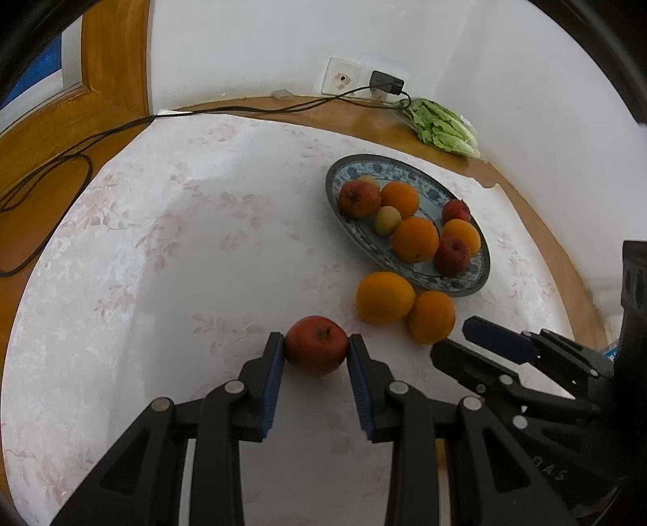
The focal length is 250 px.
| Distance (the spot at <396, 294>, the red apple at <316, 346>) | 59 mm |
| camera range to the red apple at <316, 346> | 104 mm |
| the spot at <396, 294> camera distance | 136 mm |
